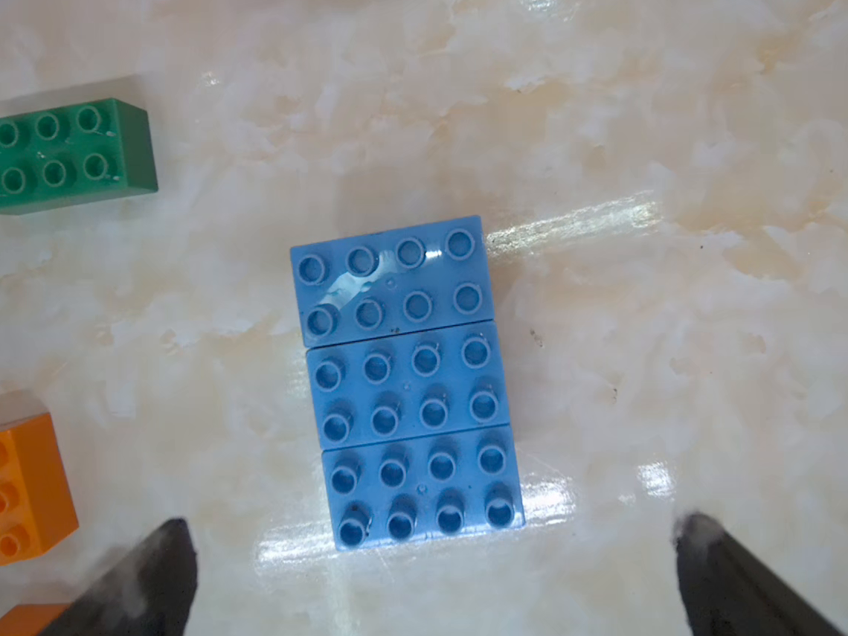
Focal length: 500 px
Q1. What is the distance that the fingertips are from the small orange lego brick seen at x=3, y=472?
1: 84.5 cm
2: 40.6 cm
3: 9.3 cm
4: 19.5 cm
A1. 4: 19.5 cm

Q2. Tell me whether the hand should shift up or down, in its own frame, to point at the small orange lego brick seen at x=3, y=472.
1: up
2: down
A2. 2: down

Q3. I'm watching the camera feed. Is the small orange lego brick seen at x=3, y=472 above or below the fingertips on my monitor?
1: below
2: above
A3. 2: above

